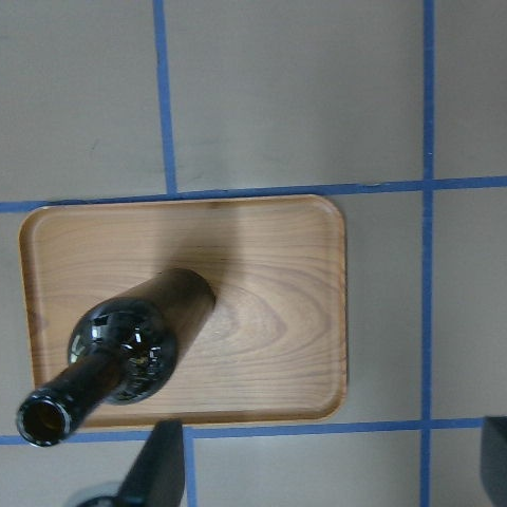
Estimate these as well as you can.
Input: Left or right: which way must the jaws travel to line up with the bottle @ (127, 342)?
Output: Left.
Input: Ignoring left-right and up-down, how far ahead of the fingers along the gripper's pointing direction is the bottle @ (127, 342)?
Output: 14.9 cm.
